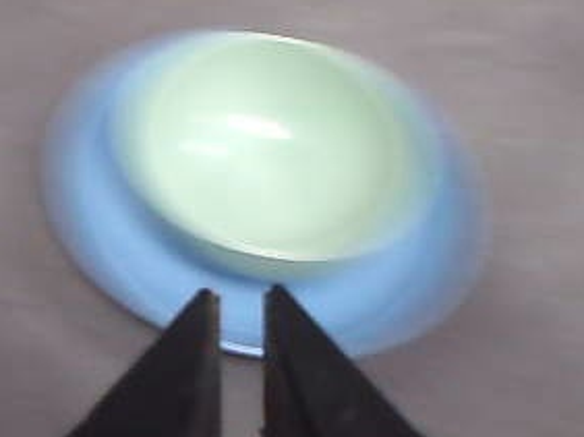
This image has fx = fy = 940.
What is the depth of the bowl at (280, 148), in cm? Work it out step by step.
True span ≈ 14.1 cm
Opposite edges: (179, 50), (375, 246)
Span in the image = √((375 − 179)² + (246 − 50)²) = 277 px
Distance = focal length × true span ÷ span in the image = 940 × 14.1 ÷ 277 = 47.8 cm
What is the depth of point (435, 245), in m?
0.47
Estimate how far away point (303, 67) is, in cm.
50.4
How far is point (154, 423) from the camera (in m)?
0.09
